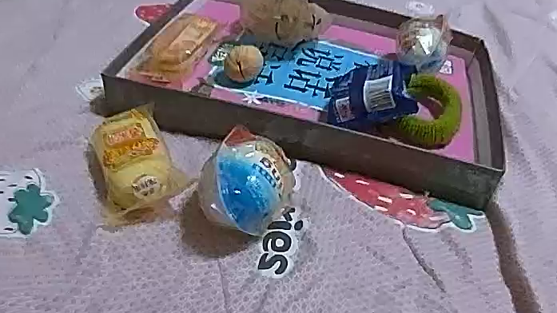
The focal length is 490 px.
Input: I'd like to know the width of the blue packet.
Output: Around 6.1 centimetres.
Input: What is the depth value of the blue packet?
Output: Around 35.0 centimetres.
